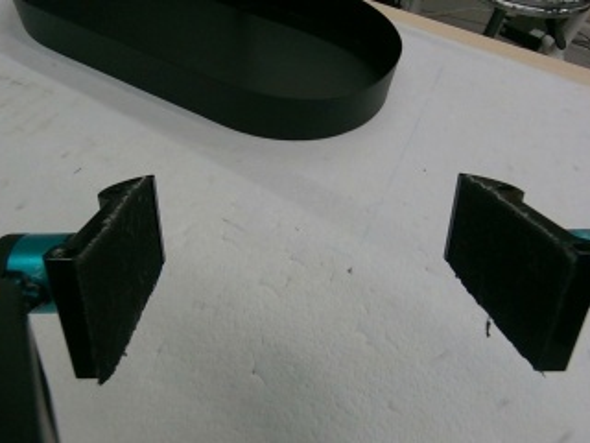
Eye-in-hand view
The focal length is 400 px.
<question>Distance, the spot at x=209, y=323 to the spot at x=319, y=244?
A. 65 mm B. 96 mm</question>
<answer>A.</answer>
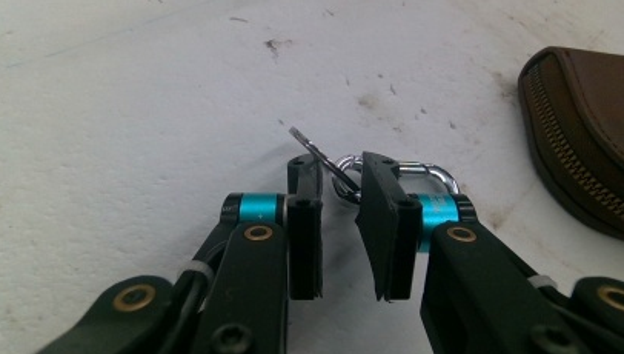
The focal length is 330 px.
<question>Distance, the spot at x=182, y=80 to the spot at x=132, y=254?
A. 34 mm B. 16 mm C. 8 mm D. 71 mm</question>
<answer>D.</answer>
